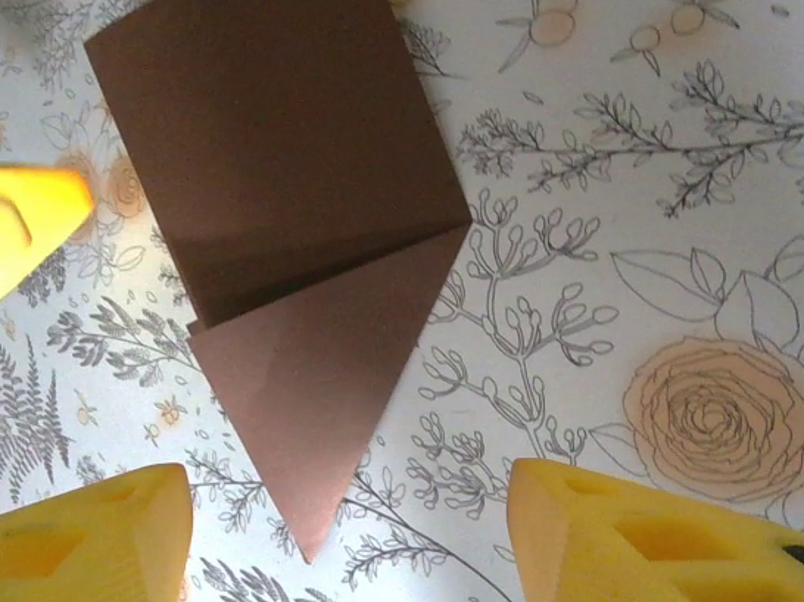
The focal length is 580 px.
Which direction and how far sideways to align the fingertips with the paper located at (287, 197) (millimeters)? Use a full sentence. Measured sideways from the fingers, the position of the paper located at (287, 197) is 17 mm left.
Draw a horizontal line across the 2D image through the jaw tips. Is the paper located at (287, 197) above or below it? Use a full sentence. The paper located at (287, 197) appears above the jaw tips in the 2D image.
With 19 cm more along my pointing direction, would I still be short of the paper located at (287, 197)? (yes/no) no
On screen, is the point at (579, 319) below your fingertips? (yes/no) No.
